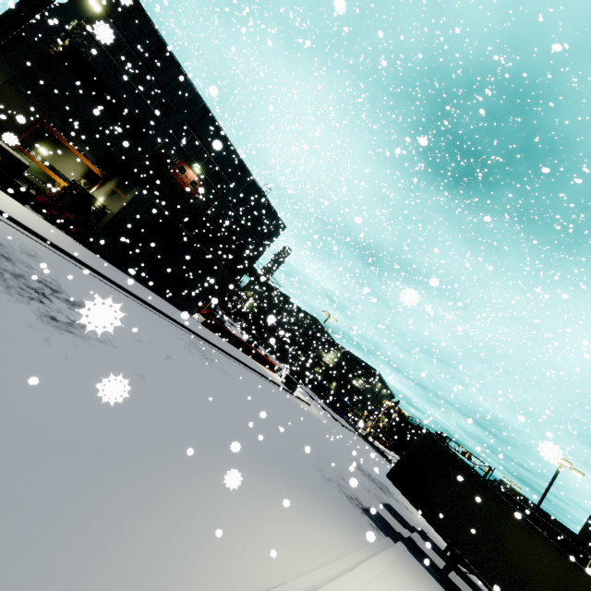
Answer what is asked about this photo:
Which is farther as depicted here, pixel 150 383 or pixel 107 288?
pixel 107 288

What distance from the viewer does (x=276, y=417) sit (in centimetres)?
1662

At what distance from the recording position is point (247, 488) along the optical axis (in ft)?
24.1

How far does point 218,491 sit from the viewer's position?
6.28 metres

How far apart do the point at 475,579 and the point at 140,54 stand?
40.3 m

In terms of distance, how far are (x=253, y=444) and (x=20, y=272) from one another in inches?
351

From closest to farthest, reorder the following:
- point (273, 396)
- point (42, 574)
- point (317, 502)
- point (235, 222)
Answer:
point (42, 574) → point (317, 502) → point (273, 396) → point (235, 222)

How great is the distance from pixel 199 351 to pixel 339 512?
10.7m

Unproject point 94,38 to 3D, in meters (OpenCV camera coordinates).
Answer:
(-13.71, -17.56, 20.17)

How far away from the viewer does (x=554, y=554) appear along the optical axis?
10.1 metres

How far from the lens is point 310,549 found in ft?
22.8

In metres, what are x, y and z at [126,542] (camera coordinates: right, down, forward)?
(-2.17, 3.16, 3.79)

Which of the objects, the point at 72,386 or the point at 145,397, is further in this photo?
the point at 145,397

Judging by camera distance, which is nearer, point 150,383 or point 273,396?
point 150,383

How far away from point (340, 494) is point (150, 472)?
33.5 ft

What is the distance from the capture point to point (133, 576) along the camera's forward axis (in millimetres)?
3492

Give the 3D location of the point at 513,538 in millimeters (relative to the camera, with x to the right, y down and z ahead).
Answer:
(7870, 8768, 10648)

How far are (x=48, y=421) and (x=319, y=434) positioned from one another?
806 inches

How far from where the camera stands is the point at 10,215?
1188cm

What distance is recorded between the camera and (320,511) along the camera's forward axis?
946 cm

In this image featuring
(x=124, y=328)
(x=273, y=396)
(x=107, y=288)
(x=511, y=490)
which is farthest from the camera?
(x=511, y=490)

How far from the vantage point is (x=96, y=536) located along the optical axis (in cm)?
357

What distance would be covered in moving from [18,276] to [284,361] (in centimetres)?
5269
